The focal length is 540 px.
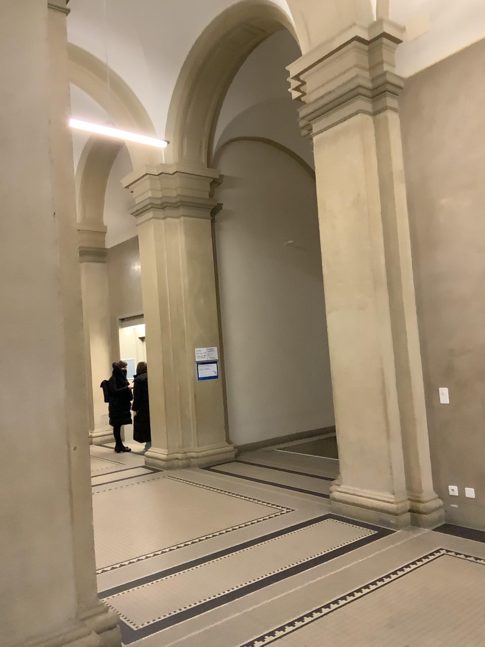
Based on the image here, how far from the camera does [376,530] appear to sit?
4.66m

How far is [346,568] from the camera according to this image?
396 centimetres

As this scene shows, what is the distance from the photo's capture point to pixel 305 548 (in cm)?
438

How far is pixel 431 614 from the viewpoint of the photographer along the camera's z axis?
3.27 meters

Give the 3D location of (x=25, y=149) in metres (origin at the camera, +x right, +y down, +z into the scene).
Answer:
(-1.22, -0.94, 3.02)

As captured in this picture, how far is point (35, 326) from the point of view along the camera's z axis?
2.95m

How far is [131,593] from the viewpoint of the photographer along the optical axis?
3758mm

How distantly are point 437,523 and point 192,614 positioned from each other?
2403 mm

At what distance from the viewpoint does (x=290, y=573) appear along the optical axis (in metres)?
3.94

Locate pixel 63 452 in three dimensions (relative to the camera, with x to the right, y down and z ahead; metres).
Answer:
(-0.99, 0.75, 2.98)

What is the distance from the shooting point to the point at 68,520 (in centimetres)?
300

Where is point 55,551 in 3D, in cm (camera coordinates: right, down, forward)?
(-101, 128, 292)

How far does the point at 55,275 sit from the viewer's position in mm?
3051

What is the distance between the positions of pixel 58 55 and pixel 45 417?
213cm
